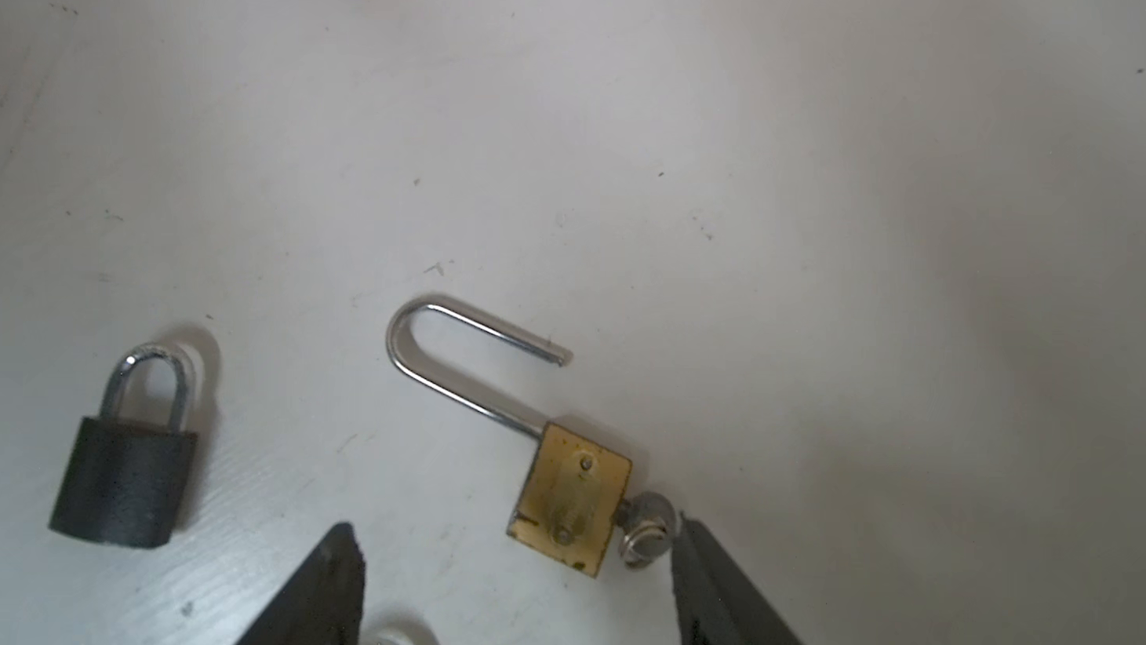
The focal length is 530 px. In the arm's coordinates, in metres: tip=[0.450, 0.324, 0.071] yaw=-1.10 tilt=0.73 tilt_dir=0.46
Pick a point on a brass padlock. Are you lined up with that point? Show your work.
Brass padlock: pixel (569, 498)
Spot straight below the gripper: (510, 501)
Offset right in the image ≈ 0.016 m
Offset up in the image ≈ 0.001 m
Image right, in the arm's axes = (cos(yaw), sin(yaw)) = (cos(-1.10), sin(-1.10)) = (0.454, -0.891)
Image up, in the arm's axes = (-sin(yaw), cos(yaw)) = (0.891, 0.454)
Move = offset right · image right + offset up · image up = 0.016 · (0.454, -0.891) + 0.001 · (0.891, 0.454) = (0.008, -0.014) m
Goal = tip + move = (0.450, 0.324) + (0.008, -0.014) = (0.458, 0.310) m
Distance to move = √(0.008² + (-0.014)²) = 0.016 m
Lined up (within 0.02 m)? 0.016 < 0.02, so yes
